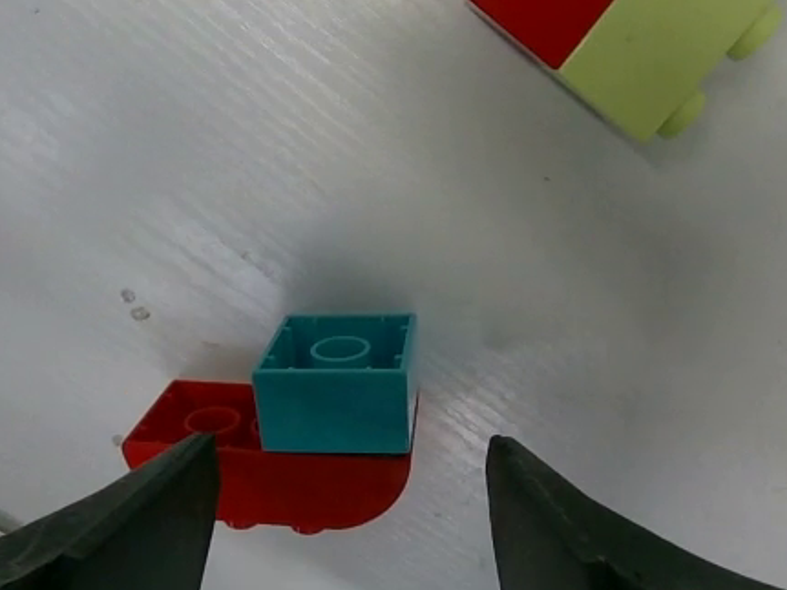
Would a hand coming straight in from the left edge of the frame pass the pale green lego at <696, 4>'s horizontal position before reaching the teal lego at <335, 384>'s?
[a] yes [b] no
=> [b] no
If the teal lego at <335, 384> and the pale green lego at <696, 4> swapped places, on which side of the pale green lego at <696, 4> would the teal lego at <335, 384> then be in the image, right or left?
[a] right [b] left
=> [a] right
With pixel rows counted downward from the top edge, which has the larger row number, the pale green lego at <696, 4> or the teal lego at <335, 384>?
[a] the teal lego [b] the pale green lego
=> [a] the teal lego
